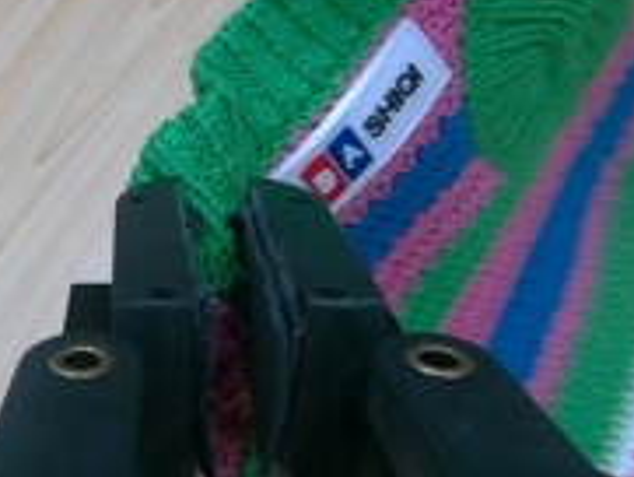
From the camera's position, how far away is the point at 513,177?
192mm

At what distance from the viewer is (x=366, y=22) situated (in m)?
0.134

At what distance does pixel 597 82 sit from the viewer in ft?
0.718

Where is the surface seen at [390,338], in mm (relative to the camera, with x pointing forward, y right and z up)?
(79, 7, -10)

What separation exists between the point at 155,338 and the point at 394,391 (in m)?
0.025

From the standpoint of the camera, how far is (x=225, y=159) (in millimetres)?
110

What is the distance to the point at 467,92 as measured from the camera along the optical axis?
0.524 feet

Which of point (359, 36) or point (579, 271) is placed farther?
point (579, 271)

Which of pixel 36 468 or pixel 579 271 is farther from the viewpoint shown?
pixel 579 271

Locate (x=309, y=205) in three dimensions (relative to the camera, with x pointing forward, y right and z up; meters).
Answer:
(0.103, -0.001, 0.004)

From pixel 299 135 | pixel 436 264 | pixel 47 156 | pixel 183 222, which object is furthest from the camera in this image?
pixel 47 156

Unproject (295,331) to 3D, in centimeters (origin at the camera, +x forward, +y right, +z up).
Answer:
(8.1, -0.3, -1.0)

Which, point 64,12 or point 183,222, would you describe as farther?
point 64,12

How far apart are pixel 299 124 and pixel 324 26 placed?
16mm

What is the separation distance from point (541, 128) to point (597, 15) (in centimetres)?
2.8

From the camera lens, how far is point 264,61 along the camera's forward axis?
119mm

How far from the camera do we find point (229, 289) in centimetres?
10.2

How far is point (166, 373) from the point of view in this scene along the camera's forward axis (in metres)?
0.080

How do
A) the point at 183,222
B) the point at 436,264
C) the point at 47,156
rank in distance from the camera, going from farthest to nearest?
the point at 47,156 → the point at 436,264 → the point at 183,222

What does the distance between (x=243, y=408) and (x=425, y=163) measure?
0.071 meters

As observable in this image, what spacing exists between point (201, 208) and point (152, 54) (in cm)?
18.0

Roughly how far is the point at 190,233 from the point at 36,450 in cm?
4.6

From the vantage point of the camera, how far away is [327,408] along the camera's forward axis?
0.082 m
